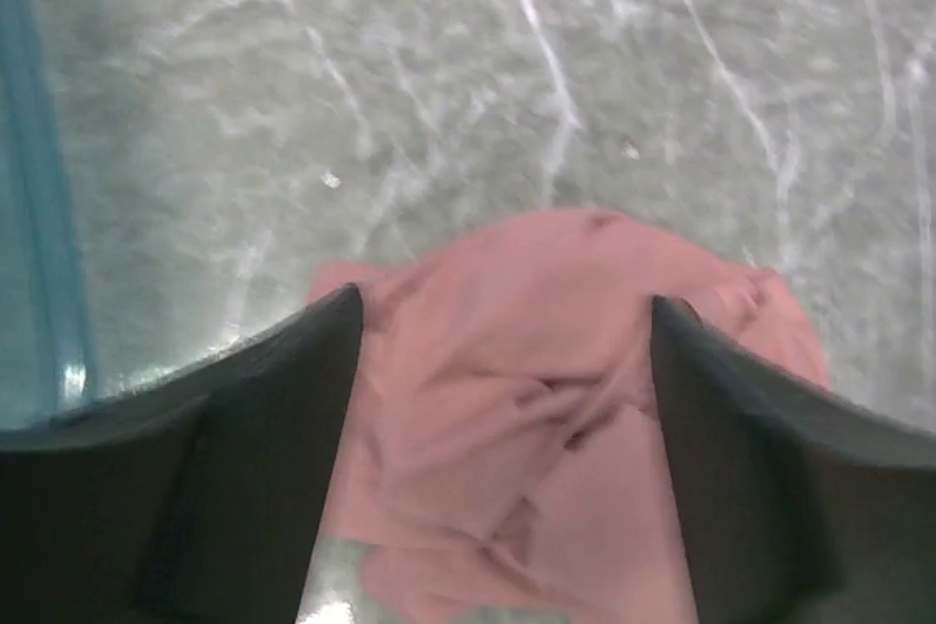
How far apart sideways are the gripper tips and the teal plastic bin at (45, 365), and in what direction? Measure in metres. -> left 0.228
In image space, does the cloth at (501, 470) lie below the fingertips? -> Yes.
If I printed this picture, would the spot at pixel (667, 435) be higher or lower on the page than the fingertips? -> Lower.
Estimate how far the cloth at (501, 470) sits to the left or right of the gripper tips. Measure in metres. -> left 0.006
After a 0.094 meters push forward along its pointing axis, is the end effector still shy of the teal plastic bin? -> No.
